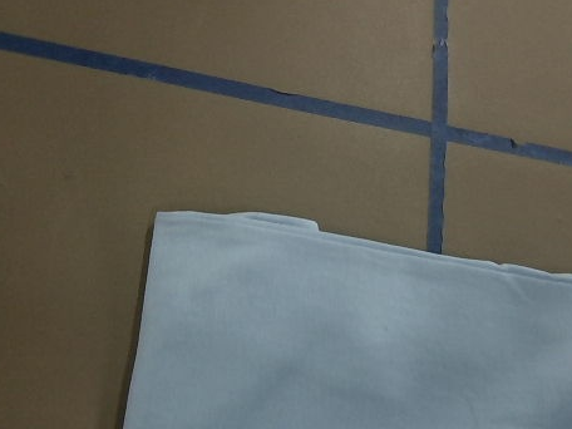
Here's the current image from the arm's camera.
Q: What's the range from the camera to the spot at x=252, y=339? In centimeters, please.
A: 28.7 cm
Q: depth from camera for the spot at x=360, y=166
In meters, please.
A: 0.328 m
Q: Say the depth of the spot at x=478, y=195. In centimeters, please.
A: 33.9 cm
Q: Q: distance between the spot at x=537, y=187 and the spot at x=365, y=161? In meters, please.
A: 0.108 m
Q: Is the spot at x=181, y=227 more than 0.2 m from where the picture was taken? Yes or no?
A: yes
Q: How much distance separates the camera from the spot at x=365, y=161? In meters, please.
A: 0.330 m
